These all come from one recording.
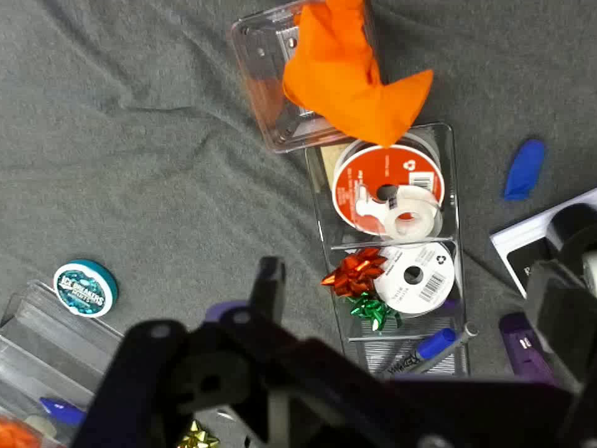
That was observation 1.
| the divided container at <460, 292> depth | 477 millimetres |
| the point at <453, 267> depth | 453 millimetres |
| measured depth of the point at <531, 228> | 435 millimetres |
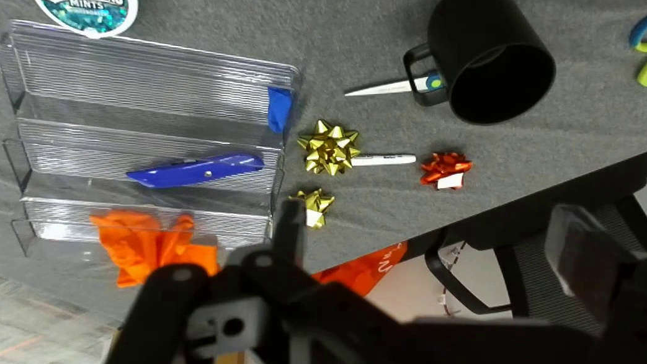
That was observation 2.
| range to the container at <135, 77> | 446 millimetres |
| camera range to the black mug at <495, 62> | 381 millimetres |
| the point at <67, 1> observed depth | 370 millimetres |
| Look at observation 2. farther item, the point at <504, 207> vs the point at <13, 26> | the point at <504, 207> |
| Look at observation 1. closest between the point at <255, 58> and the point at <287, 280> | the point at <255, 58> |
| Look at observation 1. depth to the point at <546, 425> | 81 millimetres |
